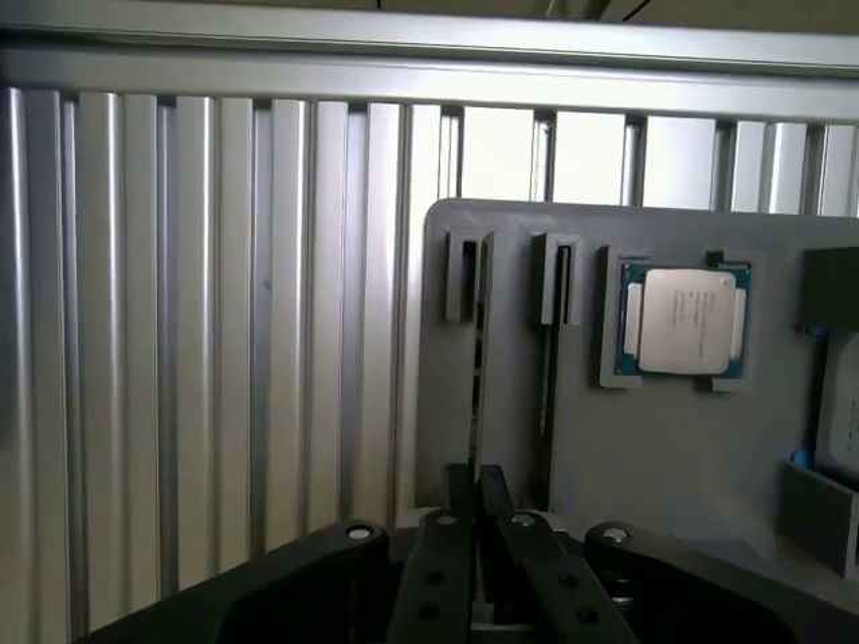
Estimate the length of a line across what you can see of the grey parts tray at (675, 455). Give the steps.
True size ~ 17.1 cm
Opposite edges: (420, 365), (817, 387)
Size in pixels = sqrt((817 - 420)**2 + (387 - 365)**2) = 398 px
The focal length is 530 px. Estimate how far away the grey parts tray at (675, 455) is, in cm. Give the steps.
Depth = focal length * true size / size in pixels = 530 * 17.1 / 398 = 22.8 cm
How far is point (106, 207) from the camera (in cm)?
22.4
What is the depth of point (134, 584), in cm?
23.4
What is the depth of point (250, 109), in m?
0.22
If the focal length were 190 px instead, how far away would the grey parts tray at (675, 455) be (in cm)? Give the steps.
Depth = focal length * true size / size in pixels = 190 * 17.1 / 398 = 8.2 cm
